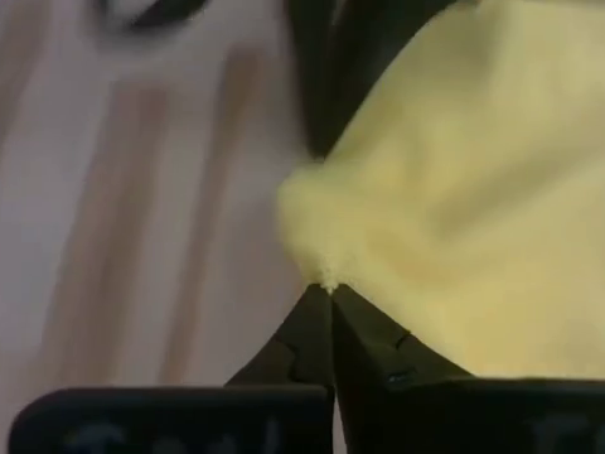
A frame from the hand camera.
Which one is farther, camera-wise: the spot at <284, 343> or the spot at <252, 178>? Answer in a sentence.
The spot at <252, 178> is deeper.
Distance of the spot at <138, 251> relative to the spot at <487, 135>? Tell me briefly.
Close to 15 cm.
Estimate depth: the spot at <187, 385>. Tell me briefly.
Maybe 14 cm.
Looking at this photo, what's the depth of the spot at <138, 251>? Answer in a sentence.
The camera is 15 cm from the spot at <138, 251>.
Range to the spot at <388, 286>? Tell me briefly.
About 16 cm from the camera.
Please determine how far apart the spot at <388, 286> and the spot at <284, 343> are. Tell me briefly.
About 10 cm, straight-line.
